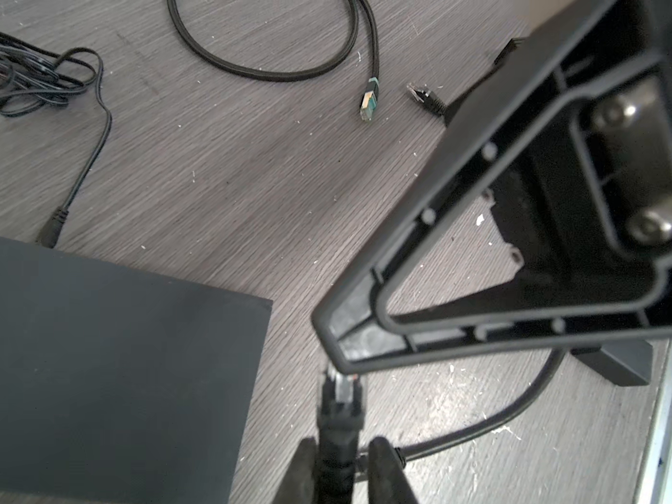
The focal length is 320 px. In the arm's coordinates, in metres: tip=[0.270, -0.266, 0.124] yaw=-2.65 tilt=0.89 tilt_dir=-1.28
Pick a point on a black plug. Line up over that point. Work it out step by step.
Black plug: at (47, 238)
Going straight down, the gripper lands at: (338, 460)
Offset right in the image ≈ -0.145 m
Offset up in the image ≈ 0.099 m
Image right, in the arm's axes = (cos(yaw), sin(yaw)) = (cos(-2.65), sin(-2.65)) = (-0.882, -0.472)
Image up, in the arm's axes = (-sin(yaw), cos(yaw)) = (0.472, -0.882)
Move = offset right × image right + offset up × image up = -0.145 × (-0.882, -0.472) + 0.099 × (0.472, -0.882) = (0.175, -0.019) m
Target = tip + move = (0.270, -0.266) + (0.175, -0.019) = (0.445, -0.285) m
Length of the move = √(0.175² + (-0.019)²) = 0.176 m
Lined up before the move (within 0.02 m)? 0.176 ≥ 0.02, so no
